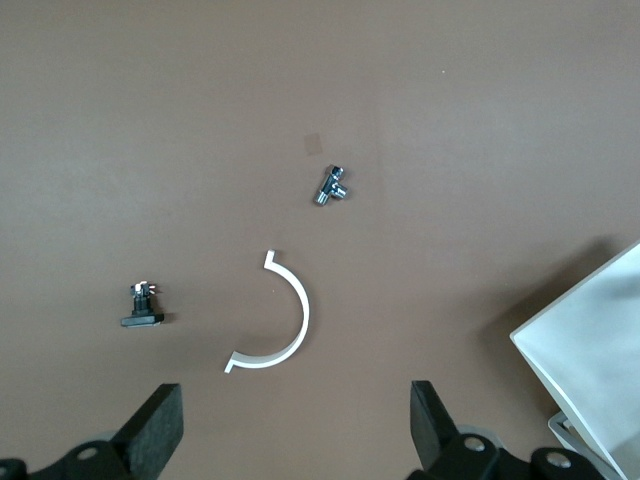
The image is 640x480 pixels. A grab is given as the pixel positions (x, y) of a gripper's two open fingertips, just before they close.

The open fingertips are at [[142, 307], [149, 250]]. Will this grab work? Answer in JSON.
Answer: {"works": false, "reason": "finger_hits_object"}

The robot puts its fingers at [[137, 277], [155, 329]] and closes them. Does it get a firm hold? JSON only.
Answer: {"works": true}

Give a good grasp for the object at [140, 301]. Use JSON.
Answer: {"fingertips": [[140, 332], [145, 276]]}

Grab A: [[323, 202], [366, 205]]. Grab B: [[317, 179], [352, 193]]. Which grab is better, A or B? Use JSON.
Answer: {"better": "B", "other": "finger_hits_object"}

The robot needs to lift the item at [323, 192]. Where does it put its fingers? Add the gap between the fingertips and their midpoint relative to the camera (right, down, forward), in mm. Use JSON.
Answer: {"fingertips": [[316, 179], [351, 198]], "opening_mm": 57, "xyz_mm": [16, -80, 565]}

